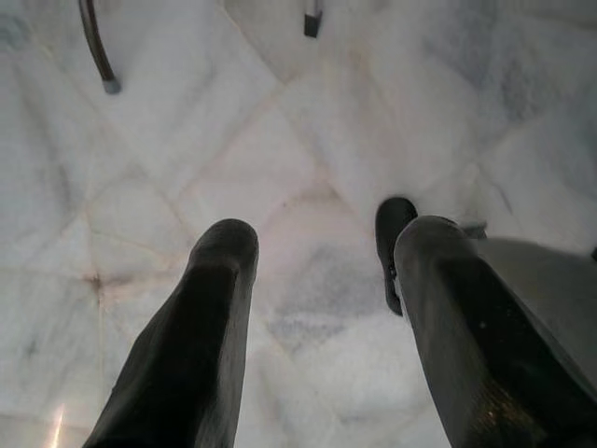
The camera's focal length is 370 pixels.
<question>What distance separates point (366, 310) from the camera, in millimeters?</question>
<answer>Around 612 mm</answer>
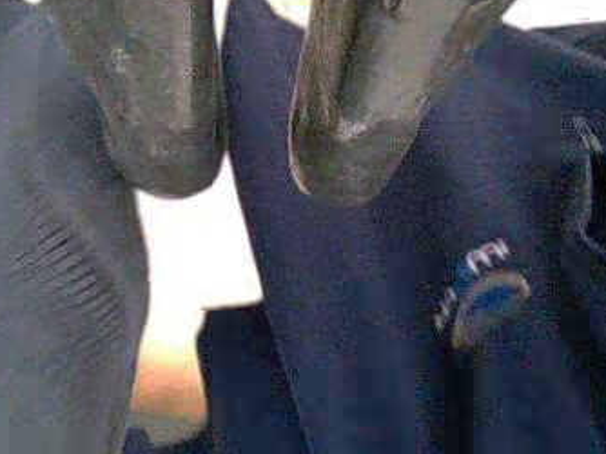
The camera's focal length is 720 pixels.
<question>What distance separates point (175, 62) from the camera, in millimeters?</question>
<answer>Around 67 mm</answer>
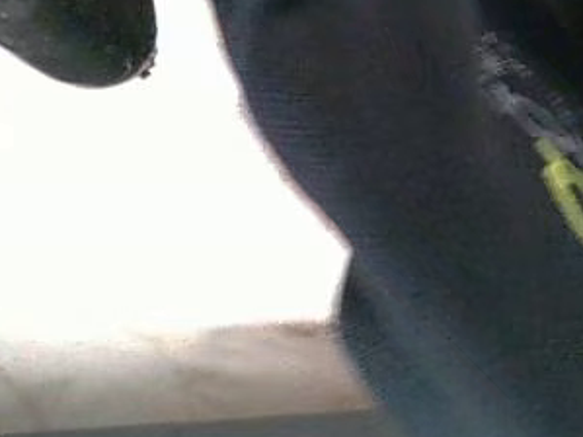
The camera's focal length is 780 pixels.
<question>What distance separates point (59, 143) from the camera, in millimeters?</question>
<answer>Around 918 mm</answer>
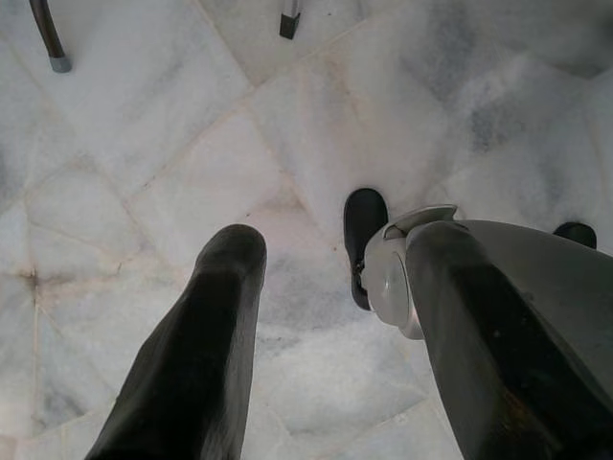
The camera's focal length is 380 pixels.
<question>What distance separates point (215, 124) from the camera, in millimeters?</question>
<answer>Around 588 mm</answer>
